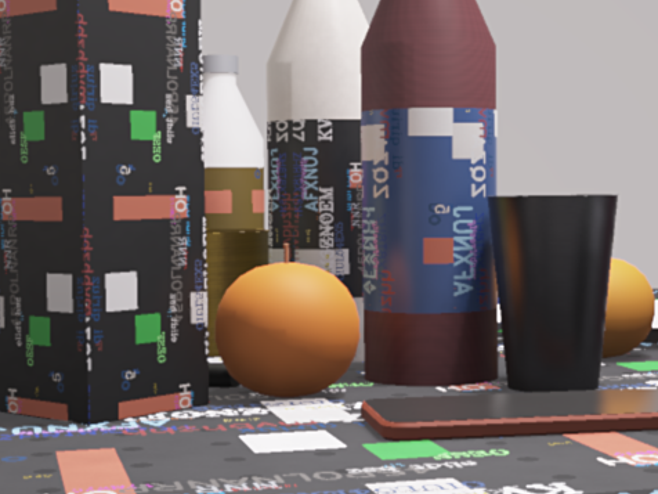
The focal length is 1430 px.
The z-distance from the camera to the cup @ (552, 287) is 72.9 centimeters.
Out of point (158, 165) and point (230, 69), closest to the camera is point (158, 165).
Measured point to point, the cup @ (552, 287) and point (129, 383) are 22.0 centimeters apart.
